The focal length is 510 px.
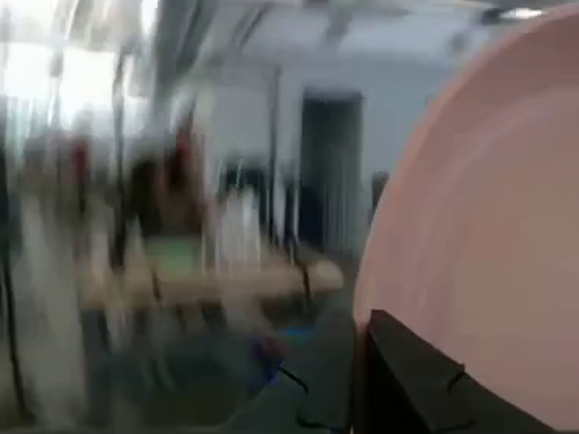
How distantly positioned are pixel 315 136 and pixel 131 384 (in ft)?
5.589

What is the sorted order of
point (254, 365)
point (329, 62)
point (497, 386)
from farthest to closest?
point (329, 62)
point (254, 365)
point (497, 386)

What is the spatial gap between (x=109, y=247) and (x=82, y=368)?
0.622 m

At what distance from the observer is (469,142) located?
13.4 cm

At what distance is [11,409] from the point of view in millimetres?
2469

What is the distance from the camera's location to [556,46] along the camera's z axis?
5.27 inches

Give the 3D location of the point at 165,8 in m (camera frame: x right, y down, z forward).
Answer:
(-0.656, -1.109, 2.792)

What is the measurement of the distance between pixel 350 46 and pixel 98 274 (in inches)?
76.34

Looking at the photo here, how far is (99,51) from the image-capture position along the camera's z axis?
2667 mm

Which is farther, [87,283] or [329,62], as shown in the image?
[329,62]

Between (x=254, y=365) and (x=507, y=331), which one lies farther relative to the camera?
(x=254, y=365)

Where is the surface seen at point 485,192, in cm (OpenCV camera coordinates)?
(5.3, -0.7, 13.6)

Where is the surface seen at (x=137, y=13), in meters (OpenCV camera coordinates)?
(-0.789, -1.060, 2.734)

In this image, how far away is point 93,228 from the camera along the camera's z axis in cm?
263.1

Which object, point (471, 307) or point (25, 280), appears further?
point (25, 280)

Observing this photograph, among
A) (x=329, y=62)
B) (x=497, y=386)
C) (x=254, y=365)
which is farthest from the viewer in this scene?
(x=329, y=62)

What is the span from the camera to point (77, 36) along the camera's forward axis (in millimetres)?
2628

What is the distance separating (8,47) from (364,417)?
290.3 centimetres

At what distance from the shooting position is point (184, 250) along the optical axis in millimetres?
2724

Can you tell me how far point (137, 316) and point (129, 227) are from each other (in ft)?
1.669

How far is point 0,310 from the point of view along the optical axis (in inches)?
97.79

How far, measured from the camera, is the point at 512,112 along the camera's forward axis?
0.454 feet

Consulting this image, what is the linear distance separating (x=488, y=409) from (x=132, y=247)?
9.132ft
